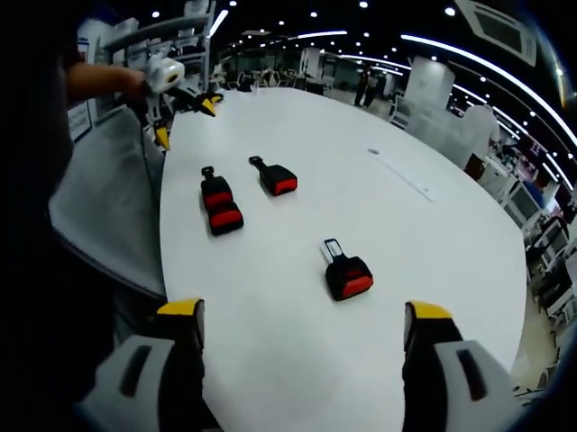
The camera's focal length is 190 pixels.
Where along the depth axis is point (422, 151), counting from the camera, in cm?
Depth: 70.9 centimeters.
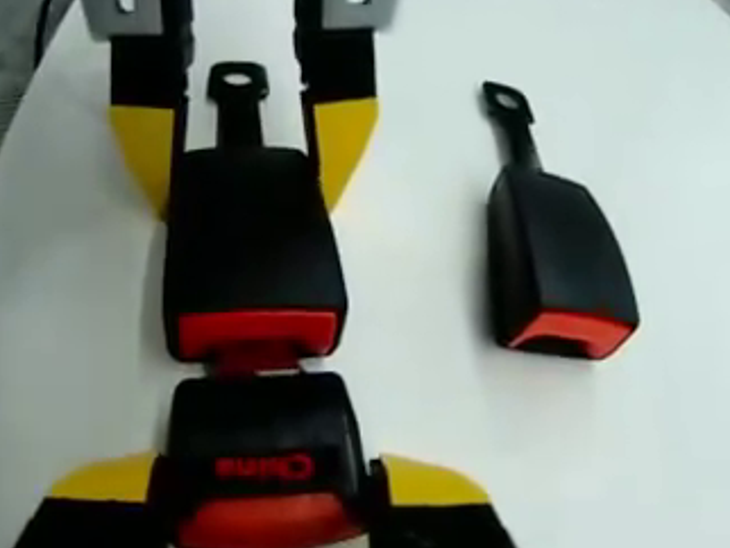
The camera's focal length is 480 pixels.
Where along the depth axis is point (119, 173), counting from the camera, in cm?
Depth: 16.8 centimeters.
